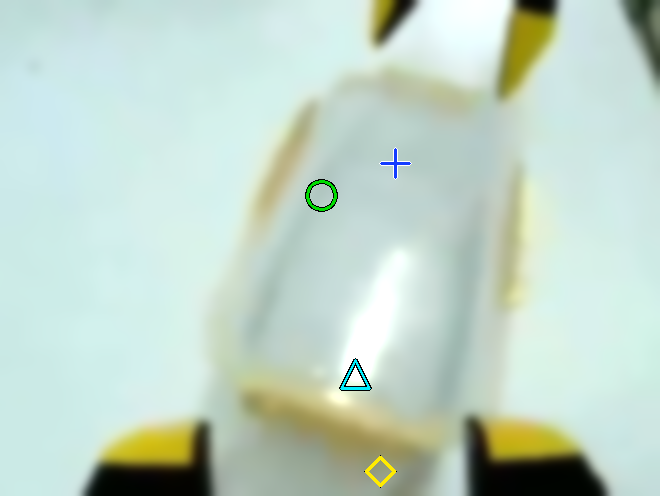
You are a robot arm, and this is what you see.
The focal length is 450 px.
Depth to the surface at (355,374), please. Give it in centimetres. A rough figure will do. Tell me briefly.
Somewhere near 22 cm.

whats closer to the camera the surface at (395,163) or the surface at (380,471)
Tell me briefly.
The surface at (380,471) sits closer.

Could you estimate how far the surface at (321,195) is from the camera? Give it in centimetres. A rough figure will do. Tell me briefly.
It's 27 cm away.

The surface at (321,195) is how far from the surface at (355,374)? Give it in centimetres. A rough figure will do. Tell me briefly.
roughly 11 cm

